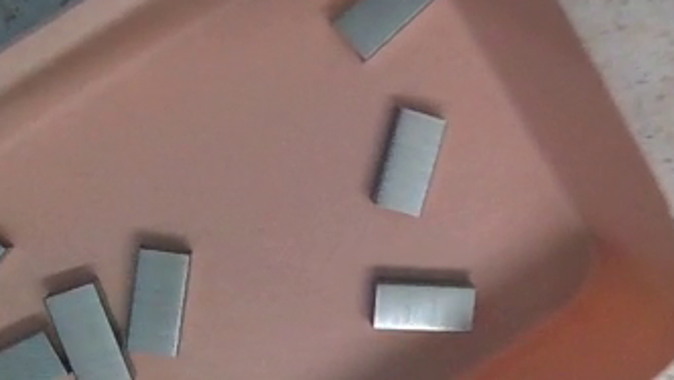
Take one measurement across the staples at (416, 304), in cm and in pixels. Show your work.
Physical span ≈ 2.6 cm
Opposite edges: (374, 303), (474, 307)
Apparent span = √((474 − 374)² + (307 − 303)²) = 100 px
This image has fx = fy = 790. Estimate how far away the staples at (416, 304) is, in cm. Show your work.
Distance = focal length × physical span ÷ apparent span = 790 × 2.6 ÷ 100 = 20.5 cm
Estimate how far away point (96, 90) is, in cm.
18.6
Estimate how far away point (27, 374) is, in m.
0.189
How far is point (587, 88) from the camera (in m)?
0.170
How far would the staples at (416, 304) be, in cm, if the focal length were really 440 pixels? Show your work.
Distance = focal length × physical span ÷ apparent span = 440 × 2.6 ÷ 100 = 11.4 cm
